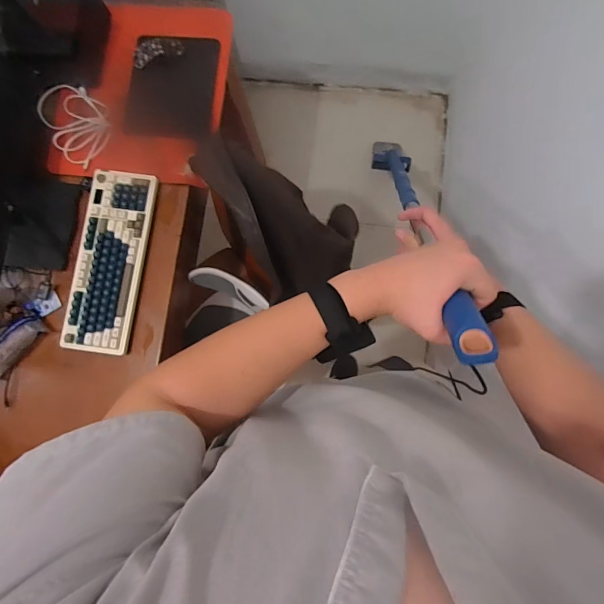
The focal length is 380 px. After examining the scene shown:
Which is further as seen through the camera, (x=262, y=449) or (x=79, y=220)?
(x=79, y=220)

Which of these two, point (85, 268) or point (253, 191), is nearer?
point (253, 191)

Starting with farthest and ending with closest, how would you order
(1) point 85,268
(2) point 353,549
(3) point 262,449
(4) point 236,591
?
(1) point 85,268
(3) point 262,449
(2) point 353,549
(4) point 236,591

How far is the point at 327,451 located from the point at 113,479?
0.150 m

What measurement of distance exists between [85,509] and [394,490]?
19.7cm

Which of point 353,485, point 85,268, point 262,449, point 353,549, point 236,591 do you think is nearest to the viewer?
point 236,591

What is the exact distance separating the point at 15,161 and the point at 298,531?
3.465 ft

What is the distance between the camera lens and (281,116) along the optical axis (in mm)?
1765

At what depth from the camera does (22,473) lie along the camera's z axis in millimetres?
277

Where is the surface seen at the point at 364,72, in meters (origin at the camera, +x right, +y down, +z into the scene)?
(0.288, -1.059, 1.760)

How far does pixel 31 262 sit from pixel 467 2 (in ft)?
5.654

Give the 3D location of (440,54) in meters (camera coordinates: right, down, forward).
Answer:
(0.591, -1.055, 1.628)

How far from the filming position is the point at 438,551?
0.206 metres

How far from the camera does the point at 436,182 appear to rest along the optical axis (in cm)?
170.4

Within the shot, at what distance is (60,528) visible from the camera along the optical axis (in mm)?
228

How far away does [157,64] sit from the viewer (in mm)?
923

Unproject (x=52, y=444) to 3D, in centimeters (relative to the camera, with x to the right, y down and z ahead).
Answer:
(-18.8, 10.8, 28.8)

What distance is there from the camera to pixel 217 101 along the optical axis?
0.939 m

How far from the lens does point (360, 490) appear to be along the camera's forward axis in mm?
243

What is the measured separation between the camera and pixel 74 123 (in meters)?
0.969

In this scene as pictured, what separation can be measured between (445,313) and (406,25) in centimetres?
173.2

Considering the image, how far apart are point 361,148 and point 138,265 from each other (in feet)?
4.281

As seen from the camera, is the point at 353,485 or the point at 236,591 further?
the point at 353,485
